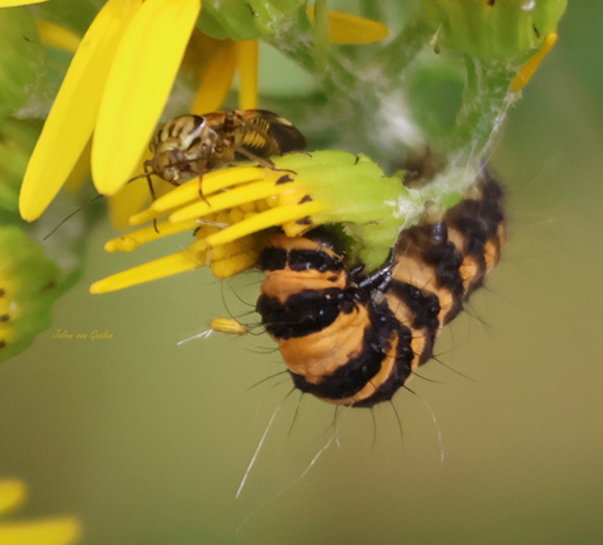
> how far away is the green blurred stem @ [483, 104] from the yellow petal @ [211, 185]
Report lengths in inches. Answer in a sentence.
The actual distance between the yellow petal @ [211, 185] and the green blurred stem @ [483, 104] is close to 0.5 in.
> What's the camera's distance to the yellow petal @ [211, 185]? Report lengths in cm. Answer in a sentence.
The yellow petal @ [211, 185] lies at roughly 4.1 cm from the camera.
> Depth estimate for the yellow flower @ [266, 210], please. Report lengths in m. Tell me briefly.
The yellow flower @ [266, 210] is at a depth of 0.043 m.
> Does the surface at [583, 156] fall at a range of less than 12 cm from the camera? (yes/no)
Yes.
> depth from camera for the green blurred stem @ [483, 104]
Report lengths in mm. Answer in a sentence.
From the lens, the green blurred stem @ [483, 104] is about 46 mm away.
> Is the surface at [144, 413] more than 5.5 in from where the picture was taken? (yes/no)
No.
